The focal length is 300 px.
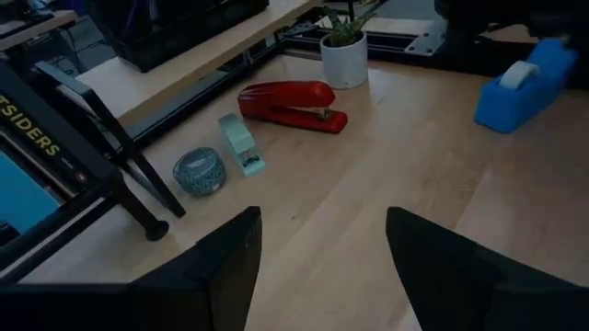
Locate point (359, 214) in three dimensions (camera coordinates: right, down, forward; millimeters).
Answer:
(67, 50, 320)

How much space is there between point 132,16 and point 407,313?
45.6 cm

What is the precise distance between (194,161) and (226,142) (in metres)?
0.095

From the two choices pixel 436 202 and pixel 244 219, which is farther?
pixel 436 202

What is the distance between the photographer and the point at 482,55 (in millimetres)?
443

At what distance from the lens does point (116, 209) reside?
1.359 feet

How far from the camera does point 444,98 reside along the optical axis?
16.75 inches

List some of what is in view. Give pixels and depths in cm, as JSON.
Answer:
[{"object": "white pot", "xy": [343, 56], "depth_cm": 46.0}, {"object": "blue tape dispenser", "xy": [525, 82], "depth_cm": 32.7}]

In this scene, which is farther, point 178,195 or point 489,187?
point 178,195

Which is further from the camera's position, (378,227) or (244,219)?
(378,227)

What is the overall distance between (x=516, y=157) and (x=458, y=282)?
13.13 inches

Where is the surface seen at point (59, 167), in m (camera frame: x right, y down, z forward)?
(-0.205, 0.000, 0.255)

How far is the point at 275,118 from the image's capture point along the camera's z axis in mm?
462

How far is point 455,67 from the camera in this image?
1.514ft

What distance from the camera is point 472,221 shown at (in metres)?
0.287

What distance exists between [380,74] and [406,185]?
252 mm

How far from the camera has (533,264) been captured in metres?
0.247

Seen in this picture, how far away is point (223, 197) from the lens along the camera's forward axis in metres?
0.383
